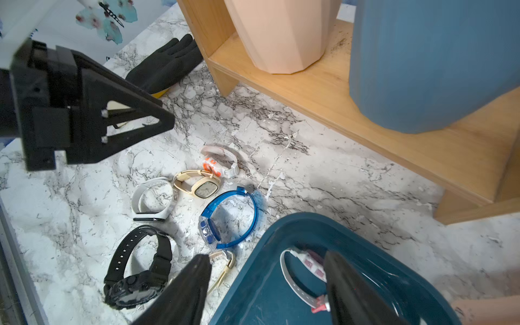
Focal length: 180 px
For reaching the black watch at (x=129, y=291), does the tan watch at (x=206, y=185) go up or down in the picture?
down
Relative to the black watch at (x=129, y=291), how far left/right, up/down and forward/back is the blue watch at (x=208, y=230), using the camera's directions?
7.5cm to the right, 5.0cm up, 2.7cm forward
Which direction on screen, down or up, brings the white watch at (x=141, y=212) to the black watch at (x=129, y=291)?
down
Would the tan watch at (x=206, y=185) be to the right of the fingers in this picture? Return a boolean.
false
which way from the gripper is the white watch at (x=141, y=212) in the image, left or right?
left
